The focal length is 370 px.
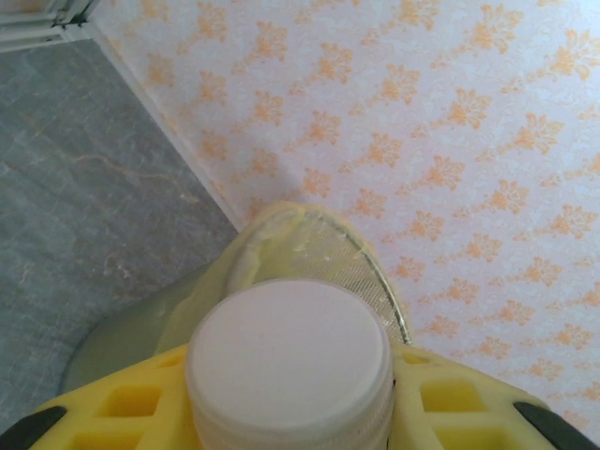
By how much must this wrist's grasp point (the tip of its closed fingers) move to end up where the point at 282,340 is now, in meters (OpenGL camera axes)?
(-0.004, 0.012, 0.022)

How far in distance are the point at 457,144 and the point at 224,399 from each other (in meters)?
0.524

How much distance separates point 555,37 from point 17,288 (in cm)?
64.2

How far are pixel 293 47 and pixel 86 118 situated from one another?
301 mm

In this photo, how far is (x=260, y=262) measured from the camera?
0.248m

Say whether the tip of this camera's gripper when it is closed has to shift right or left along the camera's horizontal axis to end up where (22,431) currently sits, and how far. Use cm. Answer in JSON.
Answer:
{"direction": "left", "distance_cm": 4.4}

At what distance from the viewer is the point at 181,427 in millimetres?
64

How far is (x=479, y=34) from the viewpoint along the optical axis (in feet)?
1.425

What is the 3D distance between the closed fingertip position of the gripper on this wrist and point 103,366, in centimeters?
31.1

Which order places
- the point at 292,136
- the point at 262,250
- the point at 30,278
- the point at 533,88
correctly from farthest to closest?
the point at 292,136
the point at 533,88
the point at 30,278
the point at 262,250

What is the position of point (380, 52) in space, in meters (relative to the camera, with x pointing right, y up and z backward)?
(0.111, 0.227, -0.479)

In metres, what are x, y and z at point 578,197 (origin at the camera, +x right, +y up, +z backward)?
(0.382, 0.038, -0.492)

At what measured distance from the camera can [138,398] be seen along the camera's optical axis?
7.2cm

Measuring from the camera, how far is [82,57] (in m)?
0.526

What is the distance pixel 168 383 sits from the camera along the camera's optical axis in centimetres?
7.1

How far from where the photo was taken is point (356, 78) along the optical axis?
1.657 feet

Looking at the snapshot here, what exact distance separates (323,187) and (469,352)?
424 millimetres

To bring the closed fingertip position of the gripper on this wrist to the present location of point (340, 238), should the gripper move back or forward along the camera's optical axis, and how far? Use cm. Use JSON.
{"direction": "forward", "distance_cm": 26.5}

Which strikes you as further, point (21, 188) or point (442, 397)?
point (21, 188)

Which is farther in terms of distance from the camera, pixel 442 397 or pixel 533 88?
pixel 533 88

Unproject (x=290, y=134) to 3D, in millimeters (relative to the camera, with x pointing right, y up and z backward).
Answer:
(-8, 144, -581)

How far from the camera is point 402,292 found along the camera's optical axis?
26.56 inches

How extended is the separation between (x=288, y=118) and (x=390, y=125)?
155 mm

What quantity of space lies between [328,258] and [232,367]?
30.9 cm

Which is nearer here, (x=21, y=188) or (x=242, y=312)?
(x=242, y=312)

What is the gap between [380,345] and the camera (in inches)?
2.76

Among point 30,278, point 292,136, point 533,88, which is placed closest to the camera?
point 30,278
